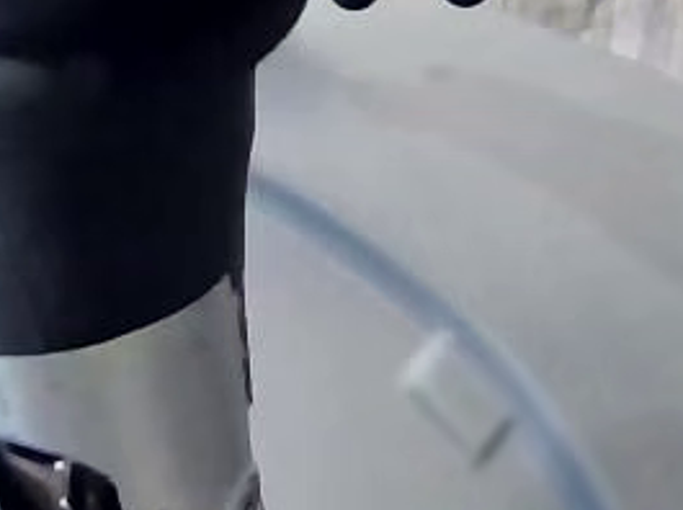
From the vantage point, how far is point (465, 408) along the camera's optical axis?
9.36 inches

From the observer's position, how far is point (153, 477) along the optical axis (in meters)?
0.080

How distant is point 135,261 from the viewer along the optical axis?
6.7 centimetres

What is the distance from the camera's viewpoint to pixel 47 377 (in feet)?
0.232

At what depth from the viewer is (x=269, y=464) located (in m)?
0.217

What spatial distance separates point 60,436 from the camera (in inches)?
2.96

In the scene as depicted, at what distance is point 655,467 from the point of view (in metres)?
0.266

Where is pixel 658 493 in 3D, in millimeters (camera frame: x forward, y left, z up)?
(267, -108, -81)

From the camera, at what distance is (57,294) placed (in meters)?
0.067

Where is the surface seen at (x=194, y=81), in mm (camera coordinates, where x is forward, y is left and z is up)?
(61, 12, 14)

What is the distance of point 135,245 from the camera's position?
0.067 metres

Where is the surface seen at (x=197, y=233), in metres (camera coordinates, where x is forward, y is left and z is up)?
(0.070, 0.013, 0.002)
